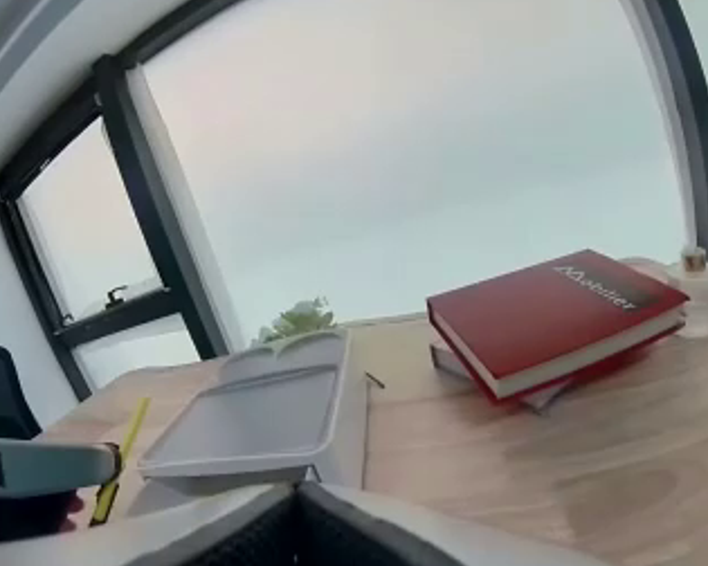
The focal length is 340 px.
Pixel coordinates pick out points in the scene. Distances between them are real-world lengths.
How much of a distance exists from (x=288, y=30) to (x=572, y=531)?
1.191 m

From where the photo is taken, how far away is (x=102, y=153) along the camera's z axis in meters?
1.011

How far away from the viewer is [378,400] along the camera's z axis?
1.357ft

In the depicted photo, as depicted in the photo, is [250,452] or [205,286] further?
[205,286]

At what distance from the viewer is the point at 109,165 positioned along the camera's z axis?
1024 millimetres

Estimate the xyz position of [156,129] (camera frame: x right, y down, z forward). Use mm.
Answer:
(-640, -535, 979)

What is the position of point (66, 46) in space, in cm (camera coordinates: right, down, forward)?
(-82.1, -75.5, 70.3)

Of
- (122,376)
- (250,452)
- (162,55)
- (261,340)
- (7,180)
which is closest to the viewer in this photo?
(250,452)

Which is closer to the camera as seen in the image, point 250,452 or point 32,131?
point 250,452

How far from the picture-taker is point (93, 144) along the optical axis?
1.001 meters

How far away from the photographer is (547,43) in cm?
79.9

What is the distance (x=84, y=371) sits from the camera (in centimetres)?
130.4

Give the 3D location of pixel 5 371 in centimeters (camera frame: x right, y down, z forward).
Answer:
(-120.6, 28.3, 78.7)

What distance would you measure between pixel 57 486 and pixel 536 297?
1.473 feet

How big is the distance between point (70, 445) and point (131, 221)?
1.194 m

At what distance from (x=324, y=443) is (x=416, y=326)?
1.318 feet

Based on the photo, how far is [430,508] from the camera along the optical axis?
238mm

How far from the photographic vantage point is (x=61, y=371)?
1.230 m

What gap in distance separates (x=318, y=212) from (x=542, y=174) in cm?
64.4

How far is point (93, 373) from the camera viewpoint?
130.4 cm

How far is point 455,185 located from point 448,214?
82 millimetres

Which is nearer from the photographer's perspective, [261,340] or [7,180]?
[261,340]

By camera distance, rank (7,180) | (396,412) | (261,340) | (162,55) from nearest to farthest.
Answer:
(396,412) < (261,340) < (162,55) < (7,180)
